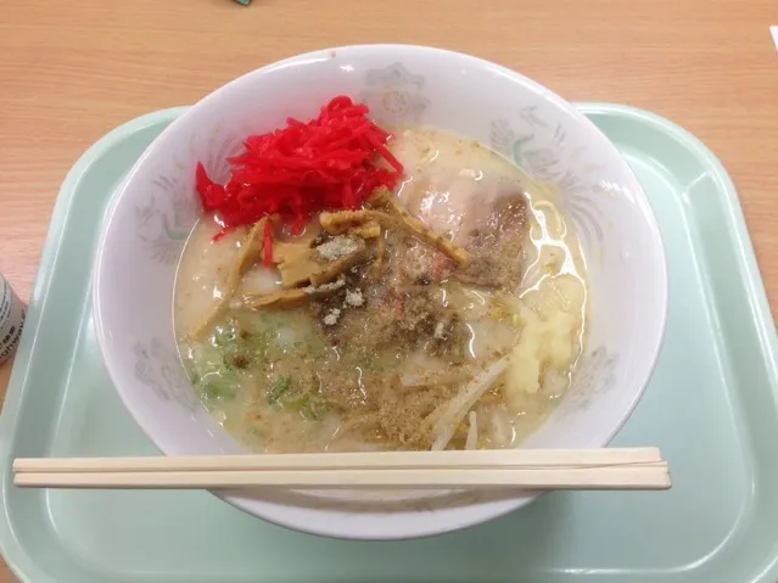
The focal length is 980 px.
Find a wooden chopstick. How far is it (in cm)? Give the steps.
Pixel: (359, 472)
Endpoints: (18, 472), (666, 467)
Size in the image = √((666 − 18)² + (472 − 467)²) = 648 px
True size ≈ 20.0 cm
Depth = focal length × true size ÷ size in the image = 980 × 20.0 ÷ 648 = 30.2 cm
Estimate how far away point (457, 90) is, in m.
0.388
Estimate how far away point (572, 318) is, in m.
0.354
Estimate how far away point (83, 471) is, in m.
0.309
